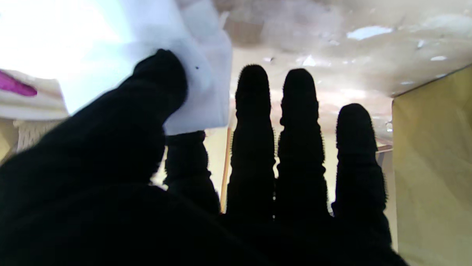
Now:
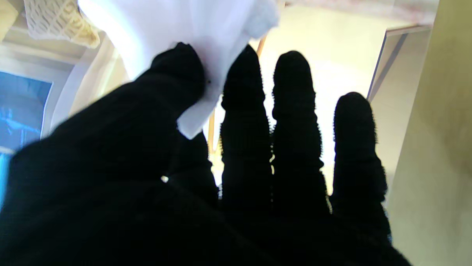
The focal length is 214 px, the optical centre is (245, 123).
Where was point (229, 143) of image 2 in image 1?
moved
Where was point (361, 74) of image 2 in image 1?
hidden
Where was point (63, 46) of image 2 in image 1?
hidden
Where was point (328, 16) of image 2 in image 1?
hidden
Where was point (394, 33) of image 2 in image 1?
hidden
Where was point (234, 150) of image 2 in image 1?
moved
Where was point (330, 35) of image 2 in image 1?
hidden
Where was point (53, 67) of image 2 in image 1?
hidden
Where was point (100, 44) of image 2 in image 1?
hidden
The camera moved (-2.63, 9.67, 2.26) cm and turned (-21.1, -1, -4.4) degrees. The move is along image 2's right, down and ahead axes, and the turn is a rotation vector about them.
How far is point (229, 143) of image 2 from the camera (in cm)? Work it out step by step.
Match in image 1: it moved, so can't triangulate
Depth: about 10.7 cm
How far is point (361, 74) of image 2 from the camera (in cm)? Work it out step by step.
Match in image 1: hidden, so can't triangulate
Depth: about 44.3 cm
